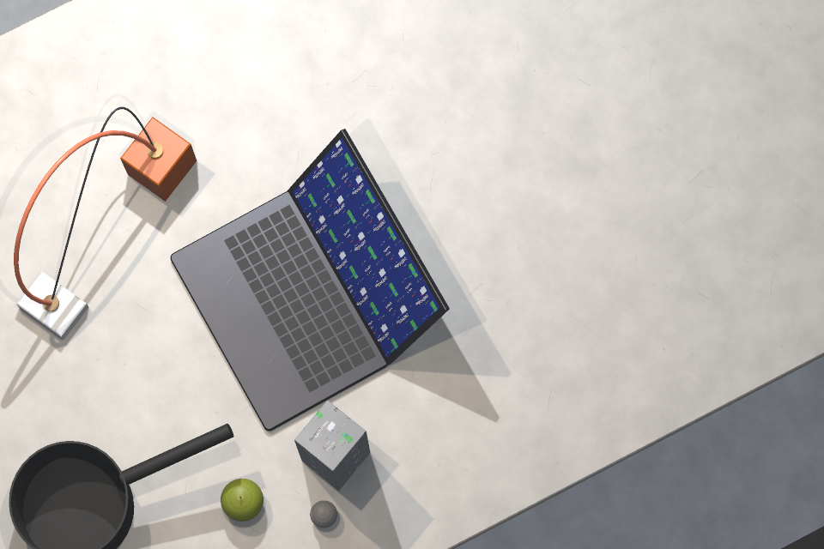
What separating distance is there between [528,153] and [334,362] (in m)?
0.43

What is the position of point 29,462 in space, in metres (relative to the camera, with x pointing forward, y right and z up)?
(3.758, -0.547, -0.270)

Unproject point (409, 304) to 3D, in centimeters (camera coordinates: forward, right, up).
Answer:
(376.7, -0.3, -4.4)

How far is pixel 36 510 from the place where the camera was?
3819mm

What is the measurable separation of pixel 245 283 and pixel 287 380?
0.16 meters

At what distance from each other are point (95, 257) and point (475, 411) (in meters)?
0.61

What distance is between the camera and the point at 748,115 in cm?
394.1

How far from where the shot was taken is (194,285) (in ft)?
12.74

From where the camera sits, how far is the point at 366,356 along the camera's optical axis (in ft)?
12.64

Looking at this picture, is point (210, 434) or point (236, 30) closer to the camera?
point (210, 434)

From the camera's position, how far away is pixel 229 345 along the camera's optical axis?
3.86m

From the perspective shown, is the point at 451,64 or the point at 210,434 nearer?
the point at 210,434

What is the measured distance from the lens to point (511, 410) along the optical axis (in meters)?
3.85

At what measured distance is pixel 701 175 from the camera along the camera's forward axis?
3.92 metres

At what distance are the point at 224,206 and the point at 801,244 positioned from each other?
860 millimetres

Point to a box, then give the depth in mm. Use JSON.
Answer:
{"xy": [333, 445], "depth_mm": 3641}

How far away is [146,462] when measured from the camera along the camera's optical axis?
3.74m

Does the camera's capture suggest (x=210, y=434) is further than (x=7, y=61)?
No

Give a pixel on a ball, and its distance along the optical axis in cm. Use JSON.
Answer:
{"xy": [324, 514], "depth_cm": 377.7}
